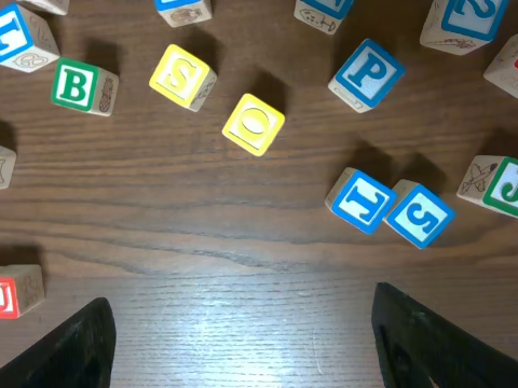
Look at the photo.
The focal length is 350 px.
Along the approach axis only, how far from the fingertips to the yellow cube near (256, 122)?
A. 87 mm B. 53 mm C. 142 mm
C.
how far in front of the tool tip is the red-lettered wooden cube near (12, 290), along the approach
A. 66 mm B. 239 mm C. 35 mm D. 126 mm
D.
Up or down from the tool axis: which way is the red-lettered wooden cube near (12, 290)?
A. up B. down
B.
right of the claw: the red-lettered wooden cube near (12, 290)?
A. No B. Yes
A.
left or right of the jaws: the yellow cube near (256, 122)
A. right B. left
A.
